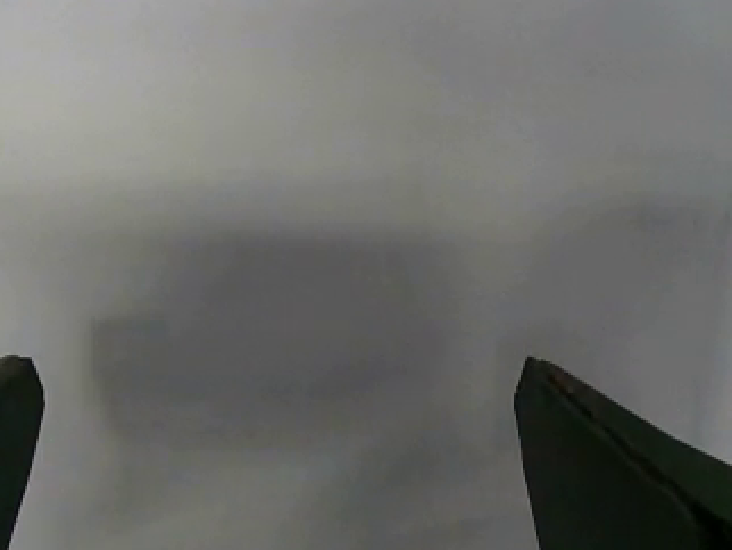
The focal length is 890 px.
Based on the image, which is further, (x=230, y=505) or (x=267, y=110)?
(x=230, y=505)

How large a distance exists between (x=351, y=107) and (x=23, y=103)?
57 mm

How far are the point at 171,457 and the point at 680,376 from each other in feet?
0.316

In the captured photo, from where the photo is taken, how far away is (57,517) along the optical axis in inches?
6.90

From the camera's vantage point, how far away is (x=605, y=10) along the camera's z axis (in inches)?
5.77

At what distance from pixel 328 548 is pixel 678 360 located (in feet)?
0.248

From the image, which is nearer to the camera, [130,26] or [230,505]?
[130,26]

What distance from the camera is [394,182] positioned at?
15.5 centimetres

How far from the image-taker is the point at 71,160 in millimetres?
155

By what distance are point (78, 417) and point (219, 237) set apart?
46 mm

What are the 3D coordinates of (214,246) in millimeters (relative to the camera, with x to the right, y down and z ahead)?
(-27, -5, 159)

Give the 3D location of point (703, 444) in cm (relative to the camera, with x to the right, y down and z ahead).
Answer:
(6.2, 3.1, 16.8)

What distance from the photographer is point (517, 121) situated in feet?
0.498

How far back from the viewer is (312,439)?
169 millimetres

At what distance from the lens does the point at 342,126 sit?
0.500ft

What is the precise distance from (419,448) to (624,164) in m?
0.064

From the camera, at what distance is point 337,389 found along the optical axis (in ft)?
0.545

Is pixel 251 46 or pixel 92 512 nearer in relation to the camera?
pixel 251 46

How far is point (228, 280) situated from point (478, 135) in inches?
2.01

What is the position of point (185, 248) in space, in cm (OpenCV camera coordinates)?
(-3.3, -0.5, 15.9)

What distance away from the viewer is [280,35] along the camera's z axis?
148 mm
